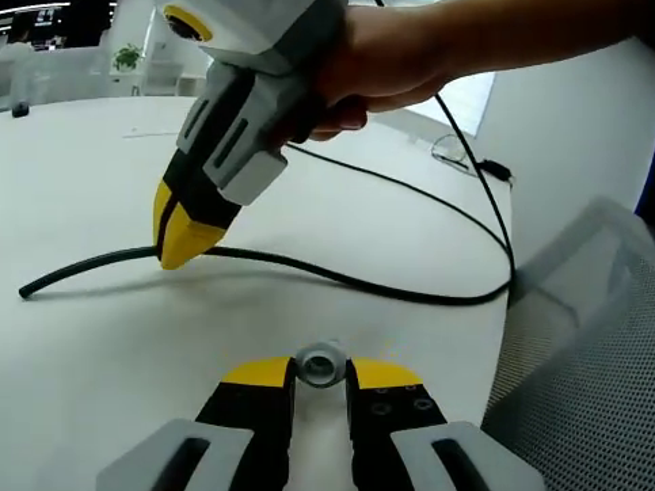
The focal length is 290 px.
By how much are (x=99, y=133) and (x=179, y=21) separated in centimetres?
47.8

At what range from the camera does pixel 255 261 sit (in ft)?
0.711

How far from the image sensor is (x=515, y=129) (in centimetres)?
185.4

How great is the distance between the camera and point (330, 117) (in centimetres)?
14.0

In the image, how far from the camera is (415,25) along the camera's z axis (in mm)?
102

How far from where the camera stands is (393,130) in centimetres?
170.5

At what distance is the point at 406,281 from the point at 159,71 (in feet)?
11.731

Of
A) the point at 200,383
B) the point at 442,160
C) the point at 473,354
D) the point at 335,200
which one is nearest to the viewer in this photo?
the point at 200,383

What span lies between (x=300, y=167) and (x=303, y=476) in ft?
1.404

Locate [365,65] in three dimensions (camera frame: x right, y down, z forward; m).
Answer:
(0.017, -0.077, 0.106)

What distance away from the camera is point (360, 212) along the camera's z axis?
35.7 centimetres

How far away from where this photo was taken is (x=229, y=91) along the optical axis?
12.9 cm

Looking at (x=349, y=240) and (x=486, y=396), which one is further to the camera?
(x=349, y=240)

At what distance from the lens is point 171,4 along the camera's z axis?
0.205 feet

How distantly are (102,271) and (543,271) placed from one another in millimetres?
442

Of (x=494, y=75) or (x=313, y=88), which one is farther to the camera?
(x=494, y=75)

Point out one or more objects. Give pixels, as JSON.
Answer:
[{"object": "small grey cable gland", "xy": [318, 366]}]

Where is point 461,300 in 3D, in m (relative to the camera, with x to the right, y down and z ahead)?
(0.123, 0.051, 0.241)
